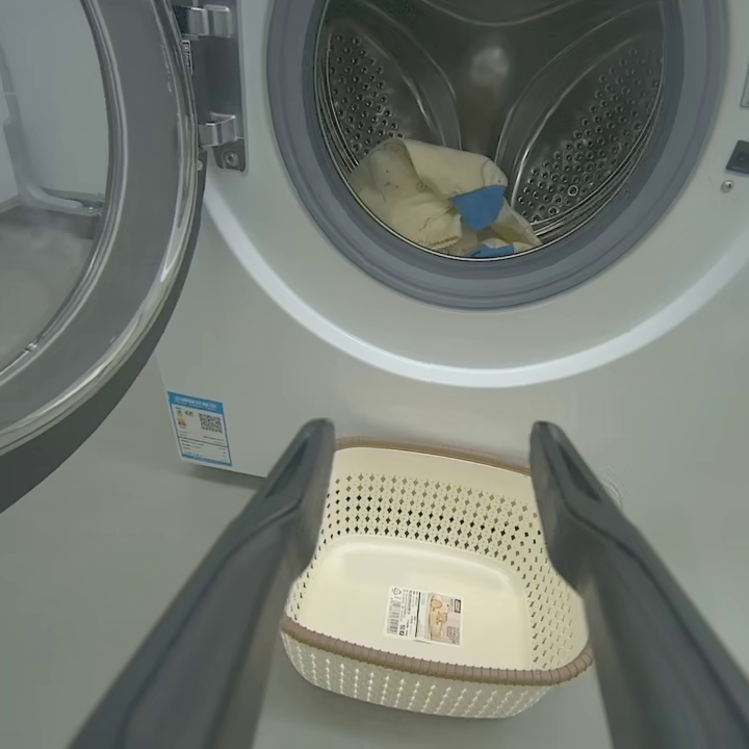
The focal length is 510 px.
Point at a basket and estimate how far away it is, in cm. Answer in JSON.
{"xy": [433, 620], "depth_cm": 52.5}
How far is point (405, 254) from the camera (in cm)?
46.5
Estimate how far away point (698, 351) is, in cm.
43.9
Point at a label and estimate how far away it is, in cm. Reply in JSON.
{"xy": [197, 412], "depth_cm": 57.5}
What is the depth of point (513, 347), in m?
0.487
